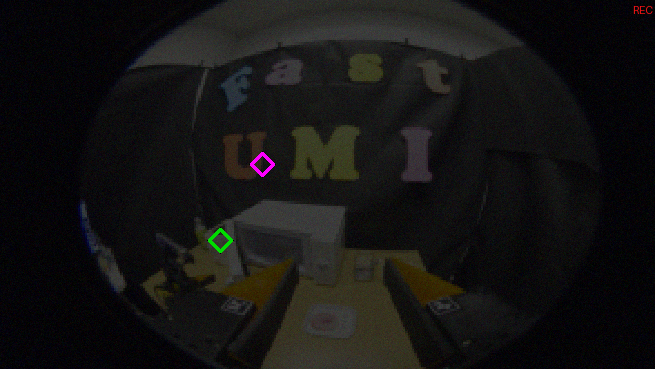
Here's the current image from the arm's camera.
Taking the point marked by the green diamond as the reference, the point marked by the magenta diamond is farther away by 368 millimeters.
